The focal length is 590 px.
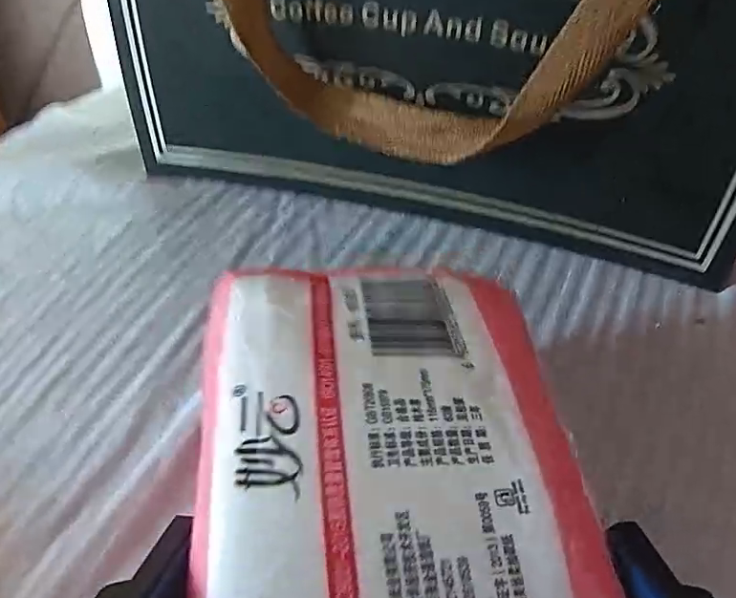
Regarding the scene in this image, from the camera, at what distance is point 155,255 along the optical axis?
0.778 ft

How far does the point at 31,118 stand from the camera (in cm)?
41.6

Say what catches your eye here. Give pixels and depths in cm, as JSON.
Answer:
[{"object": "striped tablecloth", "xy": [20, 345], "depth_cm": 20.6}, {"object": "dark green gift bag", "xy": [477, 19], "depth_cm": 17.6}]

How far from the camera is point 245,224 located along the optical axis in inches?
9.77

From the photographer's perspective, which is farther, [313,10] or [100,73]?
[100,73]

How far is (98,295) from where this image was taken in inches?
8.78

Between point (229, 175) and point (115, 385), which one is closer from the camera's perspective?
point (115, 385)

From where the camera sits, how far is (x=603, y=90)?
0.586ft

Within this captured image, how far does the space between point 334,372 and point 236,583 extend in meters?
0.049

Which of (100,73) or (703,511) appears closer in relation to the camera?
(703,511)

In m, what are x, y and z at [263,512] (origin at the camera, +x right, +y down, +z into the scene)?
(-0.019, 0.037, 0.097)

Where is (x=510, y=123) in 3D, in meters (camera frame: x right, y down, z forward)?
(0.045, -0.057, 0.180)

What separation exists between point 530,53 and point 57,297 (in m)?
0.203

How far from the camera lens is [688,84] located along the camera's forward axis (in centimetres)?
16.5

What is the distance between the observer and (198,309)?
216 mm

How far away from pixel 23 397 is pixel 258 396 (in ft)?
0.423

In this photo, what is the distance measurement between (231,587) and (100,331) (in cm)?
15.1

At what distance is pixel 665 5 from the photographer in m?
0.149
